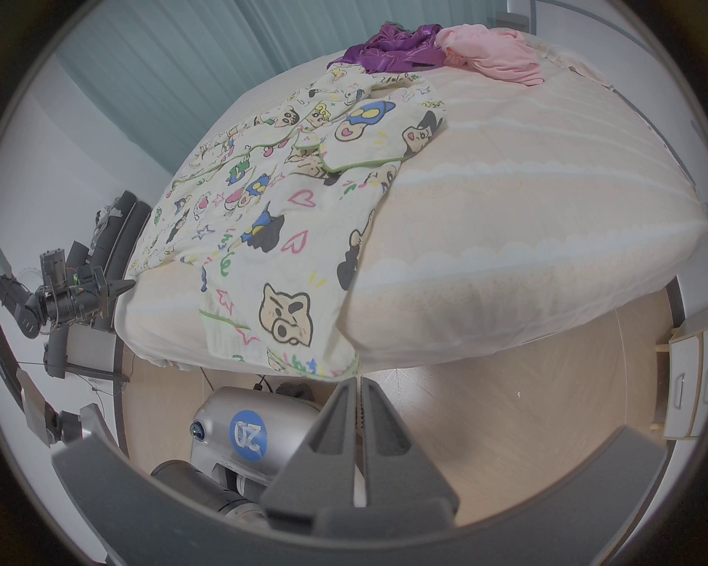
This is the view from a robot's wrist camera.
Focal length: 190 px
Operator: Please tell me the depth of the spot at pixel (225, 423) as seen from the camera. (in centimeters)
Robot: The spot at pixel (225, 423) sits about 27.7 centimeters away.
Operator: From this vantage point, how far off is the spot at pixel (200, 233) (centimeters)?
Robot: Depth: 17.7 centimeters.
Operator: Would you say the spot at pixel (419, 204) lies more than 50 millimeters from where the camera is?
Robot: yes
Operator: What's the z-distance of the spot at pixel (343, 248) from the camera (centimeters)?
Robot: 12.4 centimeters, roughly.
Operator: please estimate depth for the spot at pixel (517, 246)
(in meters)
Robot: The spot at pixel (517, 246) sits about 0.100 meters away.
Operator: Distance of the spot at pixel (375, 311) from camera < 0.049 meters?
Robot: no
